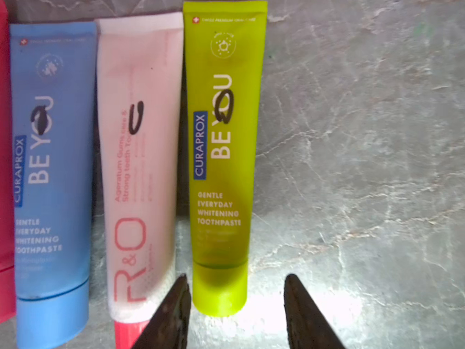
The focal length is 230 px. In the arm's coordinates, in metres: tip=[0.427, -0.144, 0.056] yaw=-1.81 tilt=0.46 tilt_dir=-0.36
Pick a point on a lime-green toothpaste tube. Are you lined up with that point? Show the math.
Lime-green toothpaste tube: at (224, 25)
Going straight down, the gripper lands at: (235, 267)
Error right in the picture ≈ -0.004 m
Error up in the picture ≈ 0.115 m
Picture right, in the arm's axes = (cos(yaw), sin(yaw)) = (cos(-1.81), sin(-1.81)) = (-0.237, -0.972)
Picture up, in the arm's axes = (-sin(yaw), cos(yaw)) = (0.972, -0.237)
Move = error right × picture right + error up × picture up = -0.004 × (-0.237, -0.972) + 0.115 × (0.972, -0.237) = (0.113, -0.023) m
New position = tip + move = (0.427, -0.144) + (0.113, -0.023) = (0.540, -0.167) m
Distance to move = √(0.113² + (-0.023)²) = 0.115 m
Lined up (within 0.02 m)? 0.115 ≥ 0.02, so no
